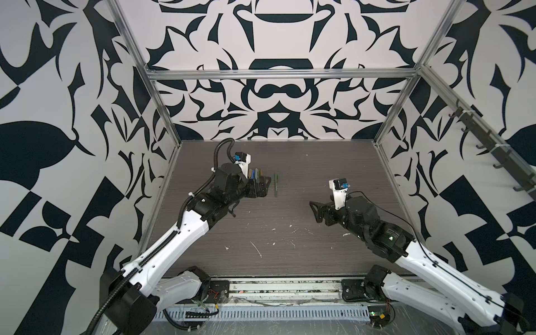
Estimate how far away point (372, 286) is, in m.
0.656
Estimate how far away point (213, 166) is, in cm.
55.8
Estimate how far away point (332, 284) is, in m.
0.767
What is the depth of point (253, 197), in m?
0.670
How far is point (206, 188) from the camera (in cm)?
58.0
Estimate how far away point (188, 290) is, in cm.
60.3
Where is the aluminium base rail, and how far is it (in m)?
(294, 293), 0.751 m
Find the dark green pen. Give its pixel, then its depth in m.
(286, 179), 1.074 m
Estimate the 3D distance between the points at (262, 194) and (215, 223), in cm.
17.9
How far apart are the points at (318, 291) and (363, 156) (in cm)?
76.6
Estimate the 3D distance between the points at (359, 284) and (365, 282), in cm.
9.1
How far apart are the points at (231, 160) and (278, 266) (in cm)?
46.1
